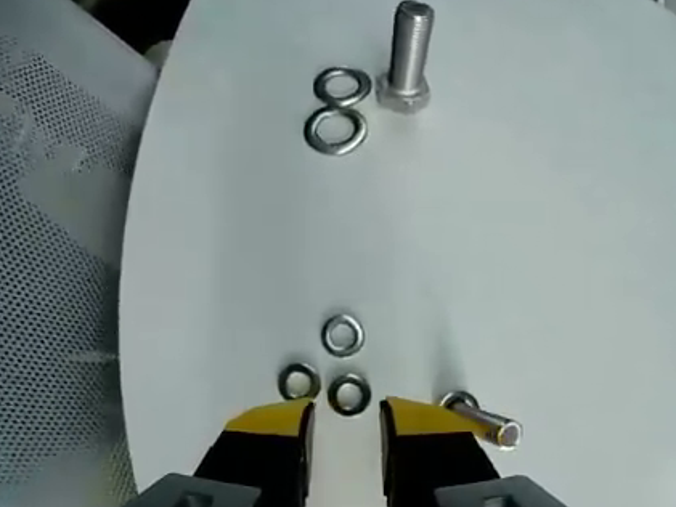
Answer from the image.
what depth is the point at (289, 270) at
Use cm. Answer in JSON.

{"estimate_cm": 16.2}

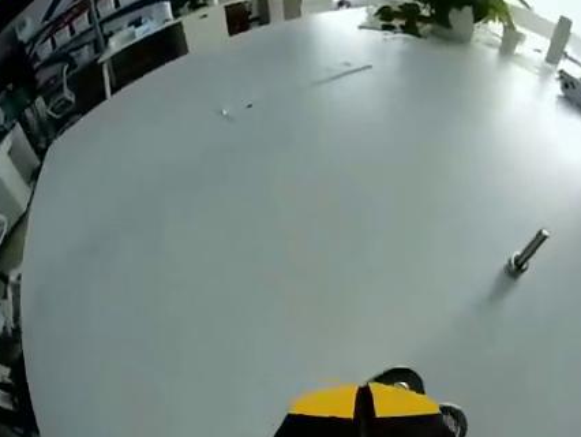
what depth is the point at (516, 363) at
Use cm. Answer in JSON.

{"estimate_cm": 15.2}

